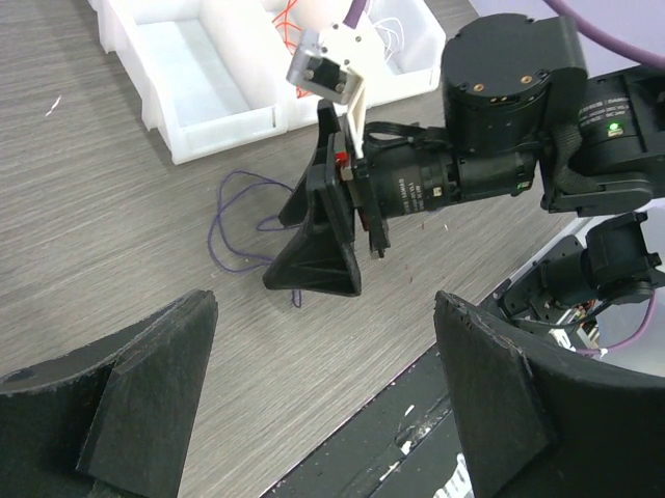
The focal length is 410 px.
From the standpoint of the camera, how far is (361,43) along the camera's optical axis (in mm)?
226

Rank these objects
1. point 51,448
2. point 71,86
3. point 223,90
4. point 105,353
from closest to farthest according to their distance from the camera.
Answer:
point 51,448 → point 105,353 → point 71,86 → point 223,90

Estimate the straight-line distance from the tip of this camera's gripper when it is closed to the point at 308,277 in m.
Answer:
0.157

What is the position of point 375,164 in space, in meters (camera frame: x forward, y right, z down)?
(0.277, 0.029, -0.059)

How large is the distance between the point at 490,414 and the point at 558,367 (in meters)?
0.028

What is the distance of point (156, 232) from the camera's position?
13.86 inches

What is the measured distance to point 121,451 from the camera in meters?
0.081

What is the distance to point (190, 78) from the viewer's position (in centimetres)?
41.5

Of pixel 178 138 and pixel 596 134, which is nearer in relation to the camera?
pixel 596 134

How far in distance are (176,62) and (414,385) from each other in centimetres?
40.7

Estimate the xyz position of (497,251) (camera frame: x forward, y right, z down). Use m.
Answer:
(0.520, 0.209, 0.000)

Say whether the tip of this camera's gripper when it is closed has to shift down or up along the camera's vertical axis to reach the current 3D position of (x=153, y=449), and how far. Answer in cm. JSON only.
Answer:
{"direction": "down", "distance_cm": 2.9}

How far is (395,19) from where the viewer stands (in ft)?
1.740

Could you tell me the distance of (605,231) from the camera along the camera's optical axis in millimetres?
435

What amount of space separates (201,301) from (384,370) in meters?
0.300

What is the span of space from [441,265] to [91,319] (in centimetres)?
35.2

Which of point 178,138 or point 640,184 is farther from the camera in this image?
point 178,138

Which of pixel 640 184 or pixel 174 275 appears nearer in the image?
pixel 640 184

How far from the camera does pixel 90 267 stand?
1.055 ft

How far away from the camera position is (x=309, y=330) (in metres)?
0.380

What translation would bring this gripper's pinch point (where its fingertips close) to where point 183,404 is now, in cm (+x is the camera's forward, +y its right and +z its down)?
(-3.4, -4.0, 2.5)

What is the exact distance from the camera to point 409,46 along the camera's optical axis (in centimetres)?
53.2

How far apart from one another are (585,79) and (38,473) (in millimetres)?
246

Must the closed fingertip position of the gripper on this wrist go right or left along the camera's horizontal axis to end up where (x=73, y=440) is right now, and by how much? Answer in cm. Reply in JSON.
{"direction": "left", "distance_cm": 4.0}

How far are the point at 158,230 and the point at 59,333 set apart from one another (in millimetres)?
108

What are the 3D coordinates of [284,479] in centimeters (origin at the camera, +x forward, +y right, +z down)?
(32.9, -4.0, 18.6)

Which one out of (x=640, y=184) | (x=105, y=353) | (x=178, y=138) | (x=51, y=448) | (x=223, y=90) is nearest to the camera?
(x=51, y=448)
